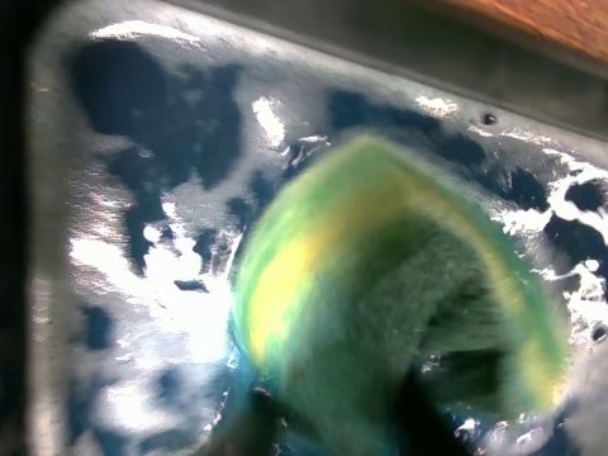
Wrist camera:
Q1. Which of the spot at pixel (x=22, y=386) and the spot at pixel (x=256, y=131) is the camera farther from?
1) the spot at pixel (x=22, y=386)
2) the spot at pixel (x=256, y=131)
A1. 1)

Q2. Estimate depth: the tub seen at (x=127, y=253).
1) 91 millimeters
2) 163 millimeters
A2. 1)

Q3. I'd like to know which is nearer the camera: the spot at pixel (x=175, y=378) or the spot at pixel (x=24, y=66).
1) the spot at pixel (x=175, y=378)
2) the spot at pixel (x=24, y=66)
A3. 2)

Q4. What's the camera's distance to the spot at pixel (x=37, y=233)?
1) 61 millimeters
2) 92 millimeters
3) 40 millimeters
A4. 2)

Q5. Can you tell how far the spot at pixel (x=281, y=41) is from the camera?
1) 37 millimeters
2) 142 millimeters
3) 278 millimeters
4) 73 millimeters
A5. 4)

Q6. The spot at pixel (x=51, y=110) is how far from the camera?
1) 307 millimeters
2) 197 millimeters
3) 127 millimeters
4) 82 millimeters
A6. 4)

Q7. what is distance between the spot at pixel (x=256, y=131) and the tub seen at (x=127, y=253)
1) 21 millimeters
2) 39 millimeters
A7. 2)

